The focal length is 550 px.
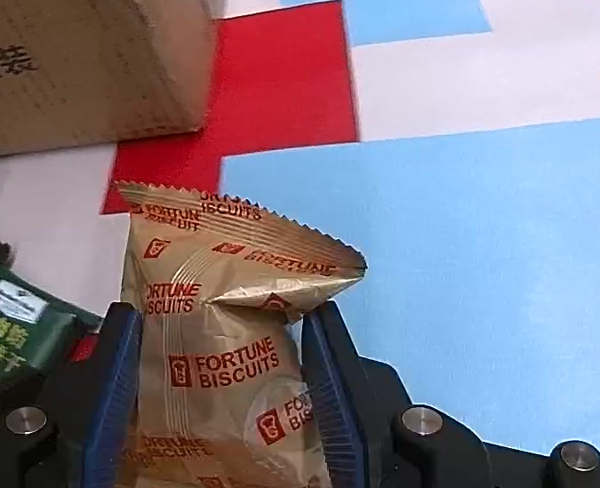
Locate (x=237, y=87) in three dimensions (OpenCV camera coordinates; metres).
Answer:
(-0.024, -0.063, 0.213)

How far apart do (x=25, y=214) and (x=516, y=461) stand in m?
0.194

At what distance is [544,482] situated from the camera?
7.5 centimetres

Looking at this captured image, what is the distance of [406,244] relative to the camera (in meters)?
0.167

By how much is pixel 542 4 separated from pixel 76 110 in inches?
7.91

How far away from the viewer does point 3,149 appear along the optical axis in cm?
20.8

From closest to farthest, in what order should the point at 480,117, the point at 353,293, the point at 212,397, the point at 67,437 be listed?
the point at 67,437 → the point at 212,397 → the point at 353,293 → the point at 480,117

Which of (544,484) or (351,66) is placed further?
(351,66)

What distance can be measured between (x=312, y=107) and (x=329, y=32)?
1.70 inches

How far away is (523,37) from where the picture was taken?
200mm

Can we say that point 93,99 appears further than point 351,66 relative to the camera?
No

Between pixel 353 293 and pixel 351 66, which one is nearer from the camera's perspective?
pixel 353 293

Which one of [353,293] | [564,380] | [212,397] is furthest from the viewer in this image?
[353,293]

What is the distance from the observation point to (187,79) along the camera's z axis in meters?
0.181

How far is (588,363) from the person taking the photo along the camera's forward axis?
13.8 cm

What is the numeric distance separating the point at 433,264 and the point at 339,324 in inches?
2.54

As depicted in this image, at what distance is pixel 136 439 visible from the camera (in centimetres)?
11.8

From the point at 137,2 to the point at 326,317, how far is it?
0.349 feet

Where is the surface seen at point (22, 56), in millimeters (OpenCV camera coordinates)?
(-93, -62, 160)

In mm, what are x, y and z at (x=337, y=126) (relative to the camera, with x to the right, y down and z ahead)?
(14, -42, 194)

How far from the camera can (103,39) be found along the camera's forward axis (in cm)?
15.6

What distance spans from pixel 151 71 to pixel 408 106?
9.2 cm

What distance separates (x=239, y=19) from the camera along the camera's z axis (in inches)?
9.27
